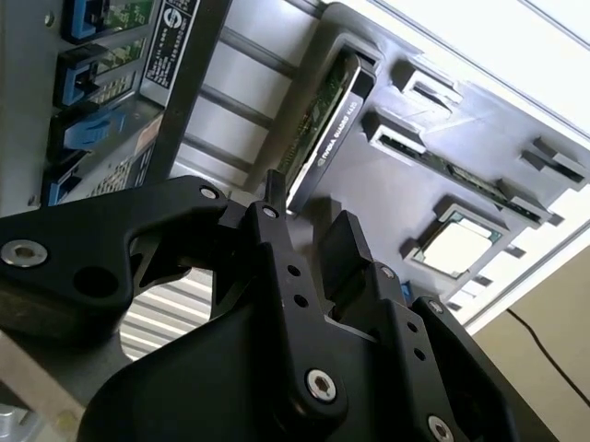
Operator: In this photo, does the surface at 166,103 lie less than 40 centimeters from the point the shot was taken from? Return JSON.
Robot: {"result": true}
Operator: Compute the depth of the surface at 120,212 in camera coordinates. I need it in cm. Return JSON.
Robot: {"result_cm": 8.3}
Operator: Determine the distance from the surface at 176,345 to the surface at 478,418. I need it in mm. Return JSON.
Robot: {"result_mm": 71}
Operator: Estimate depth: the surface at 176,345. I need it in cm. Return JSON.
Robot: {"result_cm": 6.5}
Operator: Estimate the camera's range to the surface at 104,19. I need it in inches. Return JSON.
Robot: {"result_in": 4.3}
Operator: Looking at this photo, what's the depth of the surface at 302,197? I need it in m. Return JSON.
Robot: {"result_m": 0.201}
